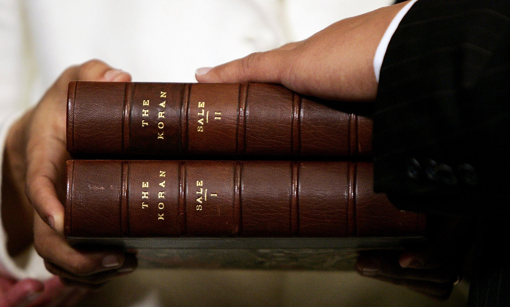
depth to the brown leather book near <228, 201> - 378mm
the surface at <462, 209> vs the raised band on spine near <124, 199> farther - the raised band on spine near <124, 199>
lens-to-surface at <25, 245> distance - 537mm
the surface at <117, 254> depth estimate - 425mm
